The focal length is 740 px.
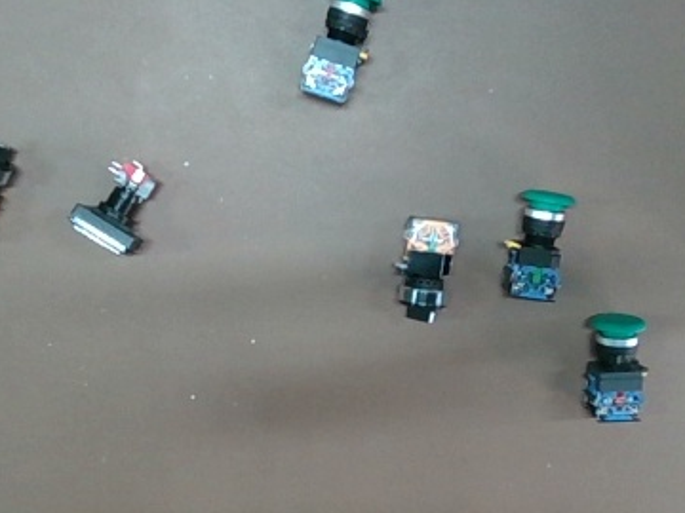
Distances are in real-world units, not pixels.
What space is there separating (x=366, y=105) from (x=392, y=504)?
1.043 ft

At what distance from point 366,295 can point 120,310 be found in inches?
7.60

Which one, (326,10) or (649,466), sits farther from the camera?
(649,466)

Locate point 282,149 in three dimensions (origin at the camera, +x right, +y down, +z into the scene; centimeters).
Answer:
(-4.6, -8.0, 55.6)

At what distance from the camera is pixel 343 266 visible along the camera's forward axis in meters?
0.57

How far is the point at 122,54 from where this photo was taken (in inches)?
21.41

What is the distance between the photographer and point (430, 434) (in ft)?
1.93

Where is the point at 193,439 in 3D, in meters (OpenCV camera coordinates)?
(-0.122, 0.149, 0.584)

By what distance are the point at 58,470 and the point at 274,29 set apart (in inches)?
15.44

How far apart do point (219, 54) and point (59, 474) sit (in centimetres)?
36.2

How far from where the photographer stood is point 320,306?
57.2 centimetres

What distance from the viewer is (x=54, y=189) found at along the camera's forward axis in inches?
21.87

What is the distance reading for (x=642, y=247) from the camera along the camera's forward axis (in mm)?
572

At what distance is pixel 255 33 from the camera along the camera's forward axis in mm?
545

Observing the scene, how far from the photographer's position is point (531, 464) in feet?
1.94

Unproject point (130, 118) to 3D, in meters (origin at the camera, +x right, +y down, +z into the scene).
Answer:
(-0.160, -0.103, 0.550)

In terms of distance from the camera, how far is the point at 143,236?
0.56 metres

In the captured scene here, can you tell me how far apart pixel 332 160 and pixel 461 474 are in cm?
27.1

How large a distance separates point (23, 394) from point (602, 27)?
52.4 cm

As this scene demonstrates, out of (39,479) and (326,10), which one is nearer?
(326,10)
